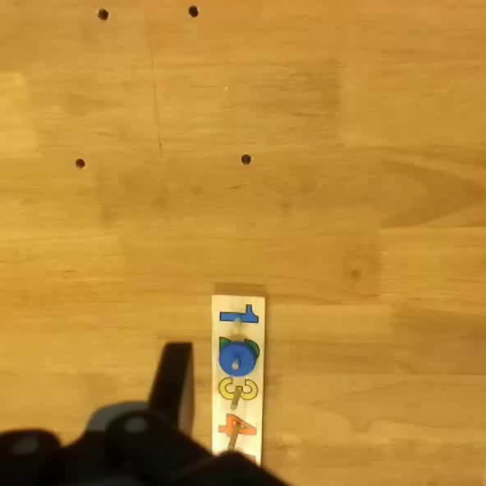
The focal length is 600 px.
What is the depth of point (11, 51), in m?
0.55
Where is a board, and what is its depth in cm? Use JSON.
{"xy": [236, 384], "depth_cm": 63.5}
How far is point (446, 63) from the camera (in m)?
0.51
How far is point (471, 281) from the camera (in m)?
0.57
